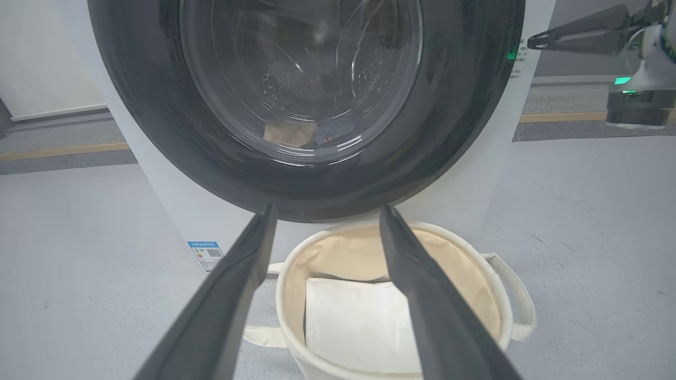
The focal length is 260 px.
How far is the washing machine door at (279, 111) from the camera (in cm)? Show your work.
Real size ≈ 45.0 cm
Opposite edges: (129, 111), (493, 111)
Size in pixels = 493 − 129 = 364 px
Distance = focal length × real size ÷ size in pixels = 260 × 45.0 ÷ 364 = 32.1 cm
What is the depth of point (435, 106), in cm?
32.3
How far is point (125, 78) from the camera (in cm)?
30.5
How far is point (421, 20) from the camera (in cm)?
29.8
